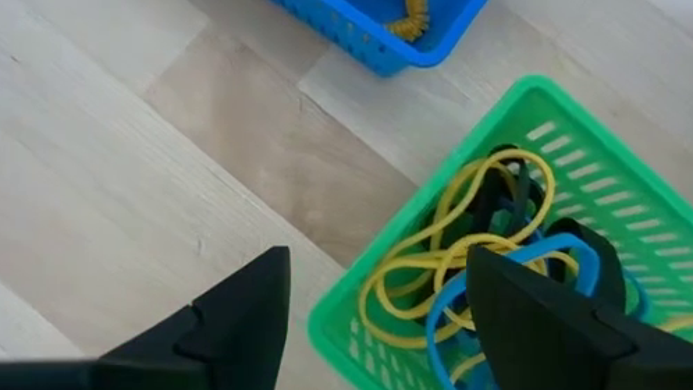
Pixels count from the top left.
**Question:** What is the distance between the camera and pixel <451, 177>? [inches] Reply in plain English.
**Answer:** The distance between the lens and pixel <451, 177> is 5.6 in.

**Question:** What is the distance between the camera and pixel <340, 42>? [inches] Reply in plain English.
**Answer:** The distance between the lens and pixel <340, 42> is 7.7 in.

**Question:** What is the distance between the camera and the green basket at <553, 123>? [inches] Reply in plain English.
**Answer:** The distance between the lens and the green basket at <553, 123> is 6.1 in.

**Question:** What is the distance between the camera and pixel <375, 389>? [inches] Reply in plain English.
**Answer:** The distance between the lens and pixel <375, 389> is 5.2 in.

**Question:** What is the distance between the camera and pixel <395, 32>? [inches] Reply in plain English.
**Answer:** The distance between the lens and pixel <395, 32> is 7.6 in.

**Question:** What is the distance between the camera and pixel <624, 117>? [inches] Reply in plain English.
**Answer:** The distance between the lens and pixel <624, 117> is 8.2 in.

